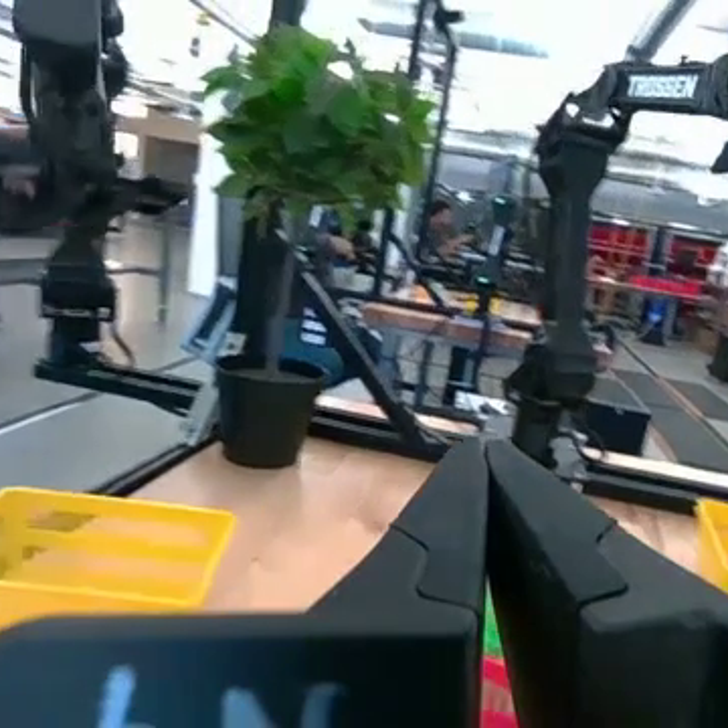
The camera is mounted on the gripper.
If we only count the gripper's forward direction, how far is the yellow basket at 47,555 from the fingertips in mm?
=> 265mm.
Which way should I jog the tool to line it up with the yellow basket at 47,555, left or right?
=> Left.
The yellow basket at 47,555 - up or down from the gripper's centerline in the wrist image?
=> Down.
